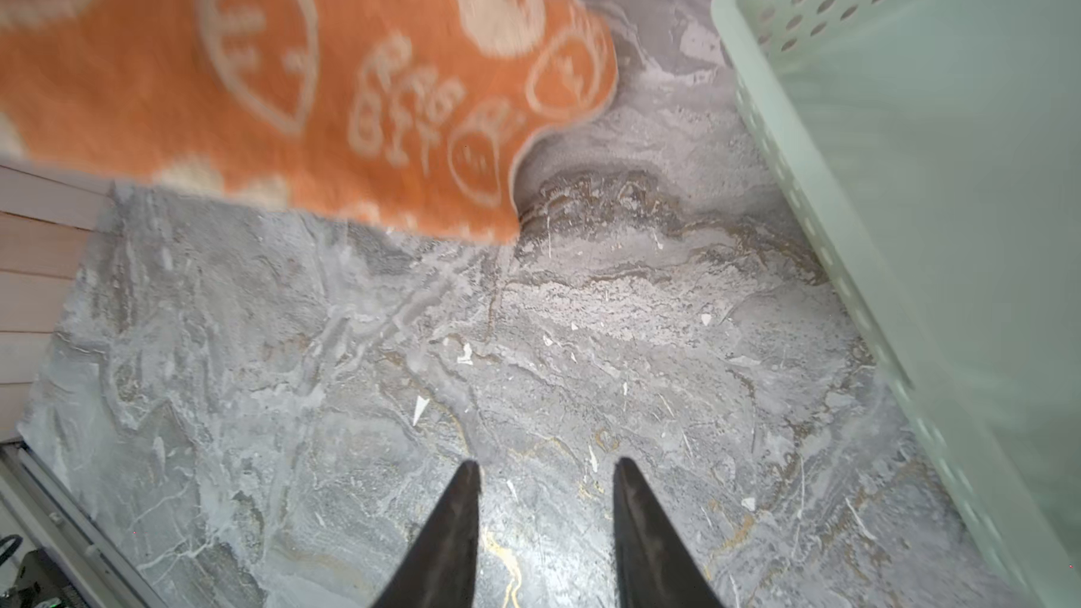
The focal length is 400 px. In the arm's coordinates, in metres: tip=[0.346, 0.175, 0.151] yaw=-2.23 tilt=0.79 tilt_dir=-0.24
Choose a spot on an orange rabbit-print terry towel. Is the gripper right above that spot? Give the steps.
Orange rabbit-print terry towel: pixel (276, 55)
Going straight down, the gripper lands at: (541, 482)
Error right in the picture: about -0.087 m
Error up in the picture: about 0.120 m
Picture right, in the arm's axes = (cos(yaw), sin(yaw)) = (cos(-2.23), sin(-2.23)) = (-0.612, -0.790)
Picture up, in the arm's axes = (-sin(yaw), cos(yaw)) = (0.790, -0.612)
Move = error right * picture right + error up * picture up = -0.087 * (-0.612, -0.790) + 0.120 * (0.790, -0.612) = (0.148, -0.005) m
Goal = tip + move = (0.346, 0.175) + (0.148, -0.005) = (0.494, 0.170) m
Distance to move = sqrt(0.148^2 + (-0.005)^2) = 0.148 m
Lined up (within 0.02 m)? 0.148 >= 0.02, so no
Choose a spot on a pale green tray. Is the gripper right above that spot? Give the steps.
Pale green tray: pixel (932, 34)
Going straight down, the gripper lands at: (541, 482)
Error right in the picture: about 0.160 m
Error up in the picture: about 0.176 m
Picture right, in the arm's axes = (cos(yaw), sin(yaw)) = (cos(-2.23), sin(-2.23)) = (-0.612, -0.790)
Picture up, in the arm's axes = (-sin(yaw), cos(yaw)) = (0.790, -0.612)
Move = error right * picture right + error up * picture up = 0.160 * (-0.612, -0.790) + 0.176 * (0.790, -0.612) = (0.041, -0.234) m
Goal = tip + move = (0.346, 0.175) + (0.041, -0.234) = (0.387, -0.059) m
Distance to move = sqrt(0.041^2 + (-0.234)^2) = 0.238 m
Lined up (within 0.02 m)? 0.238 >= 0.02, so no
